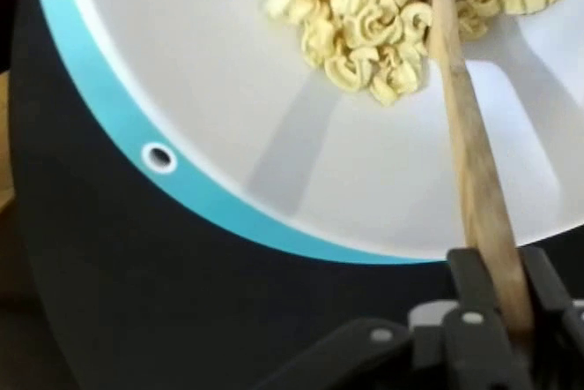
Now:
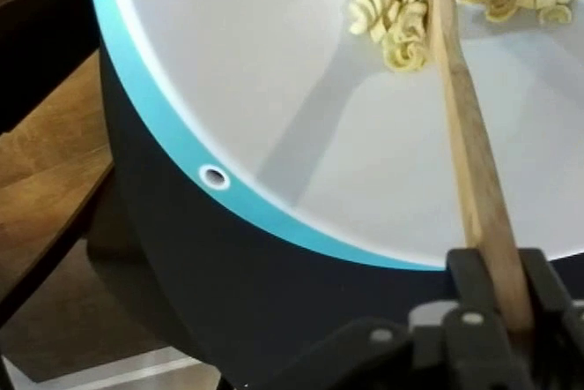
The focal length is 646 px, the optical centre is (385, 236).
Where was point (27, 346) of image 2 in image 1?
out of view
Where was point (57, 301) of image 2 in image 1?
out of view
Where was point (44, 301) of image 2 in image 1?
out of view
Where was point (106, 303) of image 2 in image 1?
out of view
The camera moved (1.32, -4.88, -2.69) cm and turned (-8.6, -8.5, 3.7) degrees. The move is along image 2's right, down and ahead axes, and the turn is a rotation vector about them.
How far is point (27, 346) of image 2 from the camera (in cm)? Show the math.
Same point in image 1: out of view, so can't triangulate
Depth by eye ≈ 206.3 cm
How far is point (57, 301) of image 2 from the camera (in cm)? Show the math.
Same point in image 1: out of view, so can't triangulate
Depth by eye ≈ 191.0 cm
